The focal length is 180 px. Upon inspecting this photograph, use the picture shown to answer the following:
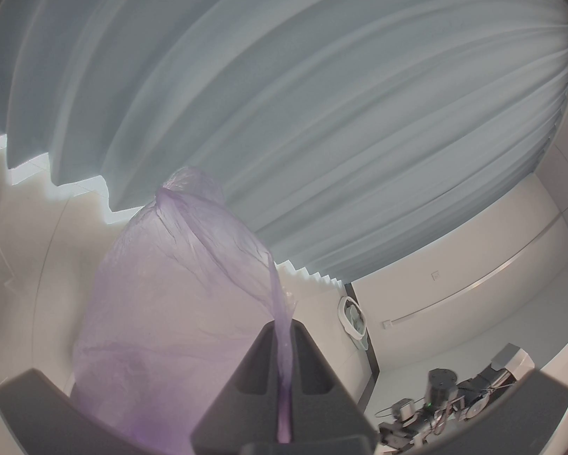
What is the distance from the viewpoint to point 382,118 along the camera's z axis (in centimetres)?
42.0

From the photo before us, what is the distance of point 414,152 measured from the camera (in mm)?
534

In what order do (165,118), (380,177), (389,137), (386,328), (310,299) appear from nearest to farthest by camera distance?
(165,118) < (389,137) < (380,177) < (310,299) < (386,328)

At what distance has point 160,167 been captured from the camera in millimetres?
404

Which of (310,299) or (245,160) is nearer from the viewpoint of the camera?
(245,160)

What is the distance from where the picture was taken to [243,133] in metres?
0.385

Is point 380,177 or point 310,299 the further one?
point 310,299

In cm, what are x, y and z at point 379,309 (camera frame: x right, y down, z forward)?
(97.2, 83.5, 163.3)

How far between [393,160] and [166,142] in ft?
2.223

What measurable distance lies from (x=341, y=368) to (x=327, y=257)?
2.745 ft

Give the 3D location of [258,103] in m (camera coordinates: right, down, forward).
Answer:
(-0.056, -0.273, 0.352)

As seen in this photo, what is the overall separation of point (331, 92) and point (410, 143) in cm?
38.1

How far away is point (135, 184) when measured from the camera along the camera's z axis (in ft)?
1.278

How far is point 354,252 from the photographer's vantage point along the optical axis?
43.63 inches

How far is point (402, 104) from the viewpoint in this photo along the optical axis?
391mm

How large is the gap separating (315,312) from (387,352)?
1.095m

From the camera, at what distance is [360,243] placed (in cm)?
102.4

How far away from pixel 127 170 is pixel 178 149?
0.133 meters

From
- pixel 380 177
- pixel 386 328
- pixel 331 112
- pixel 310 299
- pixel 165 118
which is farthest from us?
pixel 386 328

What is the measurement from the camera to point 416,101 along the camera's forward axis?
1.256 ft

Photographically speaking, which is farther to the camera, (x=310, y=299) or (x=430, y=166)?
(x=310, y=299)

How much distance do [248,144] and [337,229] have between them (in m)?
0.602

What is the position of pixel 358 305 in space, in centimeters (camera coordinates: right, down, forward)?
(75.4, 79.0, 168.8)
